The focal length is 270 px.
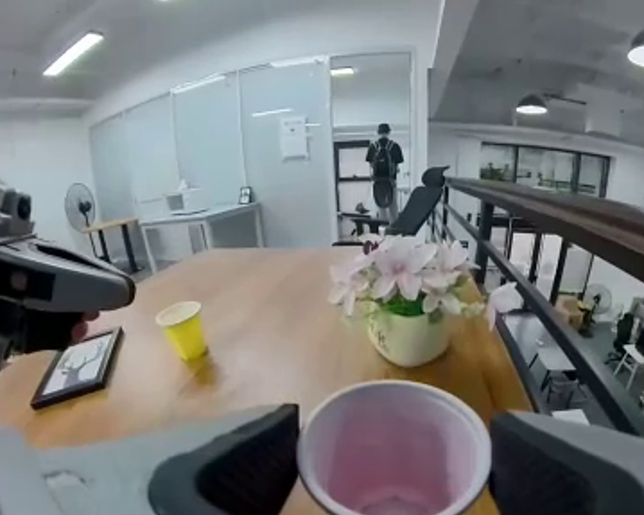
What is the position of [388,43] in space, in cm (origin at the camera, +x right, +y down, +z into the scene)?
(58.9, -230.7, 246.3)

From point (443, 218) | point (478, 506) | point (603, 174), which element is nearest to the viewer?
point (478, 506)

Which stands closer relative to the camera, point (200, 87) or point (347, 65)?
point (347, 65)

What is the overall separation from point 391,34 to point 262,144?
74.63 inches

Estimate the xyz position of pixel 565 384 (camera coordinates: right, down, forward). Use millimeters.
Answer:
(3428, 1851, 2636)

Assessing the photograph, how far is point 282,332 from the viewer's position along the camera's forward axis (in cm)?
47.9

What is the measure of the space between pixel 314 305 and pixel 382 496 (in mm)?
468

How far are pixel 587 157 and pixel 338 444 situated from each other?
7079 mm

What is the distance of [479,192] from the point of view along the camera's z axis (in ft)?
2.860

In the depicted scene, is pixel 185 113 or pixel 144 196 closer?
pixel 185 113

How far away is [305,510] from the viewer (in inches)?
7.37

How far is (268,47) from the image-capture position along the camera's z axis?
9.311 ft

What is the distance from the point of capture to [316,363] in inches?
15.25

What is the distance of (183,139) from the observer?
350.2cm

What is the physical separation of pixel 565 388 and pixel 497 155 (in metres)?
4.683

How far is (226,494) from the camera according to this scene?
5.6 cm

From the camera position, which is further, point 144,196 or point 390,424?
point 144,196

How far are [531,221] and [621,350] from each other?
583.7 centimetres

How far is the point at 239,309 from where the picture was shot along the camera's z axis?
1.941ft

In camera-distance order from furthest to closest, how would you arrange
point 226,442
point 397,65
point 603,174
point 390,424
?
point 603,174 > point 397,65 > point 390,424 > point 226,442

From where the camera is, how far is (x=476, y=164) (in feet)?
16.017

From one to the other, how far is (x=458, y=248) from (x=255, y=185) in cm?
334.3

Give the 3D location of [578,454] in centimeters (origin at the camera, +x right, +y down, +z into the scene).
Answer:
(5.5, 4.5, 3.4)
